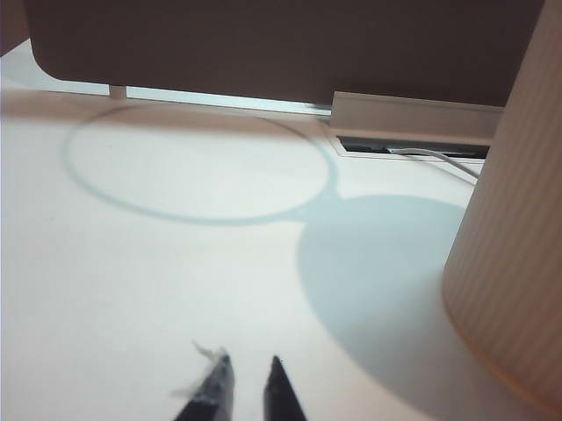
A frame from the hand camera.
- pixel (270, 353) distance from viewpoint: 26.1cm
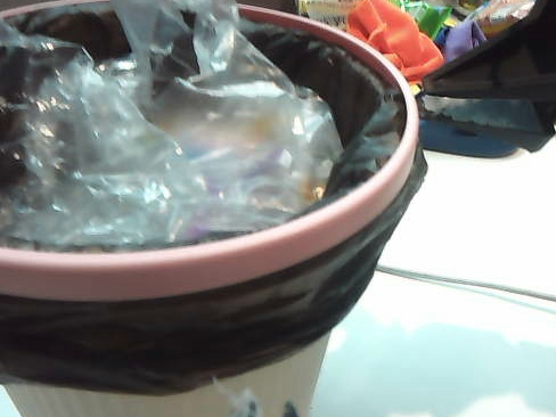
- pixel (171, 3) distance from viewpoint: 23.9cm
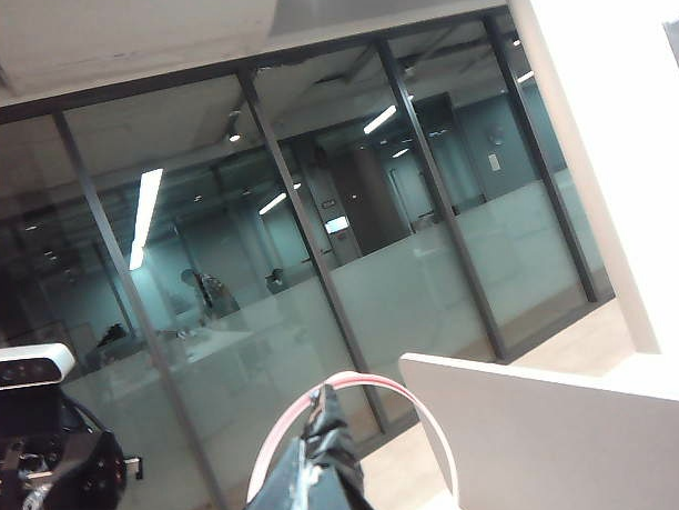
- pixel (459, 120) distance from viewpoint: 399.9cm
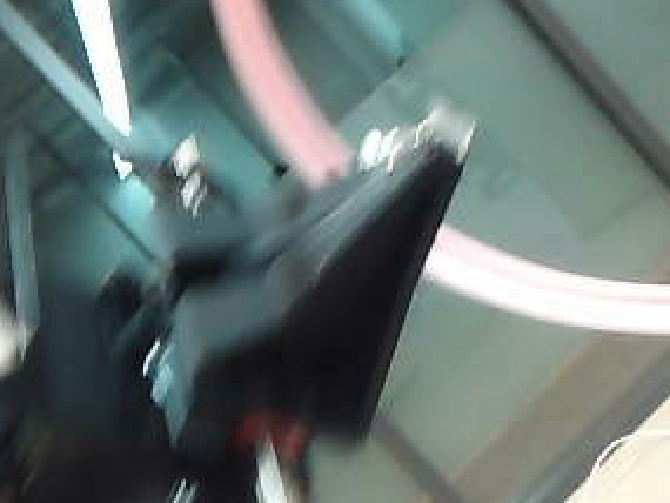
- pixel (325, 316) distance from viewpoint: 27.3cm
